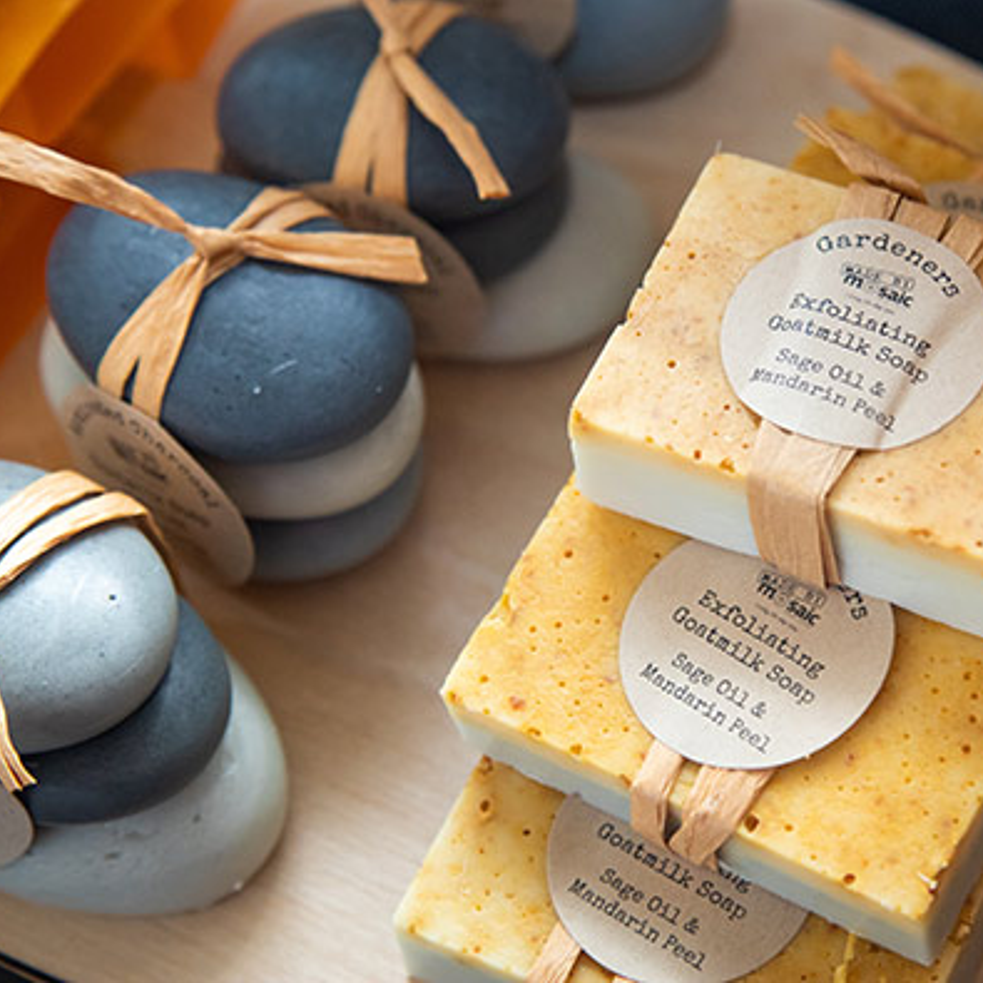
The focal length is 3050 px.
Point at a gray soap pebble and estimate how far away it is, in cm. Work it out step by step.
Pixel: (240, 329)
Endpoints: (55, 237), (389, 406)
Apparent size = sqrt((389 - 55)^2 + (406 - 237)^2) = 374 px
Physical size: about 5.3 cm
Depth = focal length * physical size / apparent size = 3050 * 5.3 / 374 = 43.2 cm
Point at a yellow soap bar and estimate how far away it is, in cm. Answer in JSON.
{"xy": [819, 807], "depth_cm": 39.1}
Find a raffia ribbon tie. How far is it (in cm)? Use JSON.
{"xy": [200, 267], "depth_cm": 43.2}
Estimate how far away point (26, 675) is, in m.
0.402
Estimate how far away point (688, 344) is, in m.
0.399
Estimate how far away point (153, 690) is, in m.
0.413
